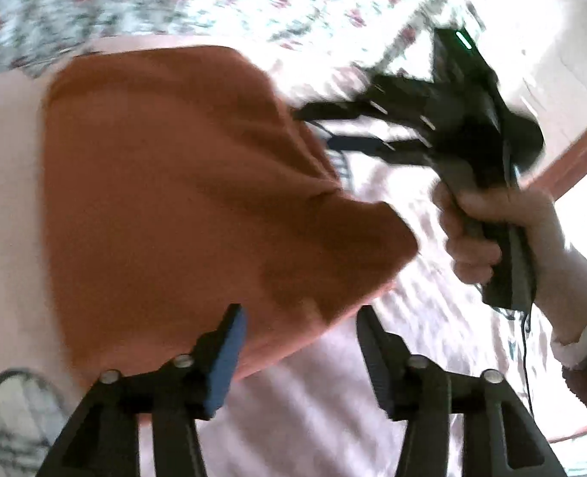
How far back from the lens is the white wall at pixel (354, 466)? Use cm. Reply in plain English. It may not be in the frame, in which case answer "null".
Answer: null
